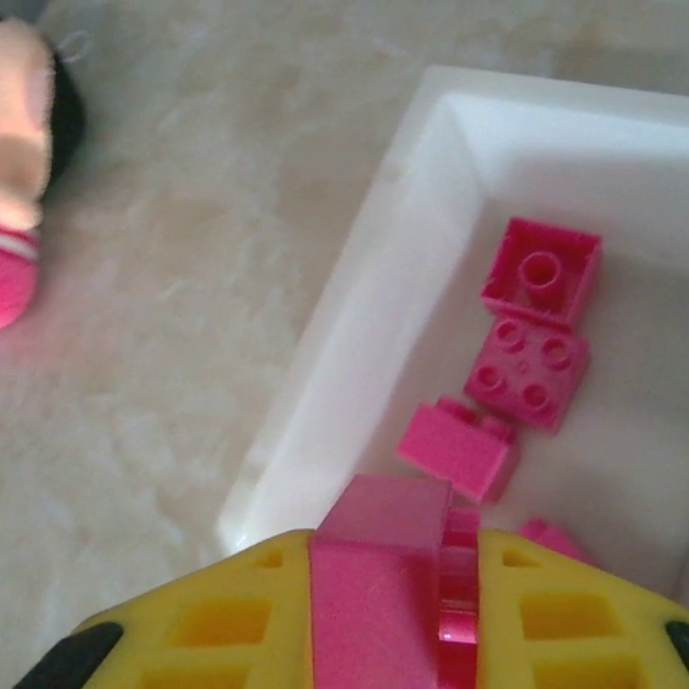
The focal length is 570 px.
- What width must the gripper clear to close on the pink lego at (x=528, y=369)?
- Around 3.2 centimetres
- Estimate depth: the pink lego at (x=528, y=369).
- Around 18.3 centimetres
